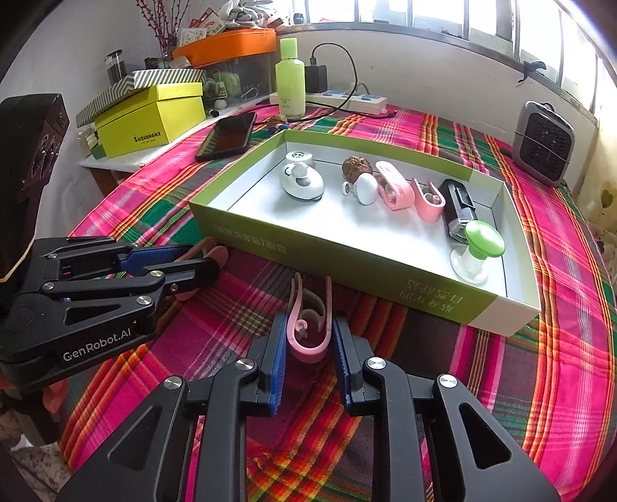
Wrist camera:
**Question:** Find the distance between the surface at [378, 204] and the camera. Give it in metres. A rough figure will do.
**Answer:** ~0.19 m.

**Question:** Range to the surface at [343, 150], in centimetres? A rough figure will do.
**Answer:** ~22 cm.

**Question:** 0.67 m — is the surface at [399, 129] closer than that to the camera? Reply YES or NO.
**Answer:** YES.

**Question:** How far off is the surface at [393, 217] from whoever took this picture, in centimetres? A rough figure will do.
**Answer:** ~18 cm.

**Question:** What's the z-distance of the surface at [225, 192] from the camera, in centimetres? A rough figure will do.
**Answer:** ~19 cm.

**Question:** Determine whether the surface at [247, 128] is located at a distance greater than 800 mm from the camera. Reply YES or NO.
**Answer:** NO.

